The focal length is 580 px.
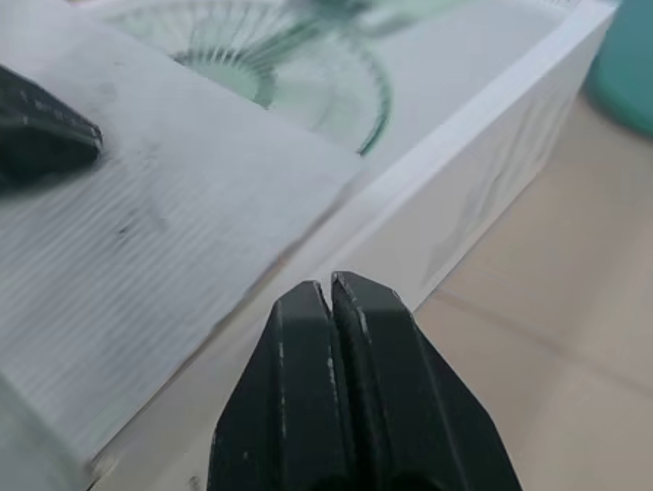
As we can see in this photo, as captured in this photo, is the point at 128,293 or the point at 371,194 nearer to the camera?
the point at 128,293

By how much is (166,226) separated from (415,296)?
0.13 meters

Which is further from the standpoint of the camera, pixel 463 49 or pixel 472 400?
pixel 463 49

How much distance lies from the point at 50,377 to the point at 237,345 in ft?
0.11

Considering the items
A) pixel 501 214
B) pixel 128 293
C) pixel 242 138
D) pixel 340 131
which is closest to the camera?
pixel 128 293

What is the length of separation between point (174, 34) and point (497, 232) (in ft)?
0.55

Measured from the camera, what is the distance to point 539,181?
30.2 centimetres

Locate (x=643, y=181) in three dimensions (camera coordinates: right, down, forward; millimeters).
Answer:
(163, -33, 309)

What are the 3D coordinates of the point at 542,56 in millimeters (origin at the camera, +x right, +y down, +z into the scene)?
(73, -65, 202)

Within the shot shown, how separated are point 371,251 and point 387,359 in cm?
7.8

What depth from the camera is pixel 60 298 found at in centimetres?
10.7

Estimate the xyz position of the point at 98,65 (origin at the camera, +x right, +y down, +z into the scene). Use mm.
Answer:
(-63, -50, 155)

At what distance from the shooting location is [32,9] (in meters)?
0.17

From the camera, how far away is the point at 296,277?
119 millimetres

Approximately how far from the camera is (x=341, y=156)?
0.14 meters

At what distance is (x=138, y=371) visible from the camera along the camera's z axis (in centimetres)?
9.8

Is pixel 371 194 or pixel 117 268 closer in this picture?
pixel 117 268

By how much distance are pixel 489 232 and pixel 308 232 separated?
17.4 cm

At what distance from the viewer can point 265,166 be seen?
0.424 feet

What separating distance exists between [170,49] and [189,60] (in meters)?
0.01

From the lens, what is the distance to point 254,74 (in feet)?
0.60

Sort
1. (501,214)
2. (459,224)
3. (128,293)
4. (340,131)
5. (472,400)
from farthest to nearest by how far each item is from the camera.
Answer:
(501,214)
(459,224)
(340,131)
(128,293)
(472,400)

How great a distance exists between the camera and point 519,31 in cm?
21.2
